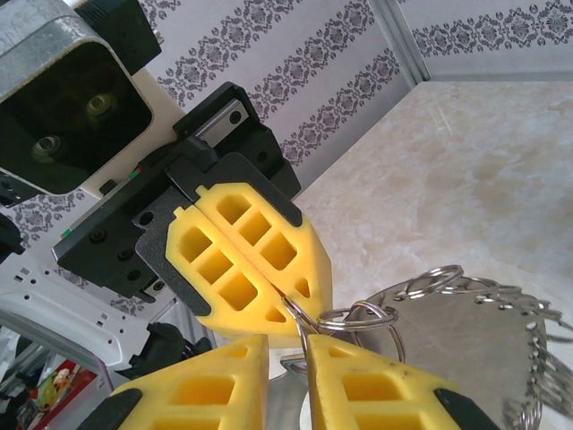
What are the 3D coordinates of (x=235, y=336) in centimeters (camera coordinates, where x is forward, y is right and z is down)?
(12.0, -1.8, 4.0)

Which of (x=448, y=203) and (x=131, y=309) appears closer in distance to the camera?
(x=448, y=203)

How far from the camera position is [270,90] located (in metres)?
0.763

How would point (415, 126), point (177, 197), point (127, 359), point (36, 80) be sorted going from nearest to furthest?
point (36, 80)
point (177, 197)
point (127, 359)
point (415, 126)

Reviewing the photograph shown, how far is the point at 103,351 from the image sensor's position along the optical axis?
1.468 ft

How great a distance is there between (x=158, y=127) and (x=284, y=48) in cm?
67.7

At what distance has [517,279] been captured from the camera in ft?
1.255

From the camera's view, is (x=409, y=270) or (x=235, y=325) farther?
(x=409, y=270)

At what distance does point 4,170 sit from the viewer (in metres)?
0.094

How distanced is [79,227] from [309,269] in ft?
0.293

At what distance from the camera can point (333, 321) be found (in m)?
0.112

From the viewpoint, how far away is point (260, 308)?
0.377ft

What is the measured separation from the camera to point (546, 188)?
0.434 meters

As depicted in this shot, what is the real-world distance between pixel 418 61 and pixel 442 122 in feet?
0.833

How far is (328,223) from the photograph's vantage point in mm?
670

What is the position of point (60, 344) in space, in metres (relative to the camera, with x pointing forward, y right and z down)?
(0.723, -0.470, 0.261)

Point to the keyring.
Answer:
(484,284)

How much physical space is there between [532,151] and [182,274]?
53.9cm
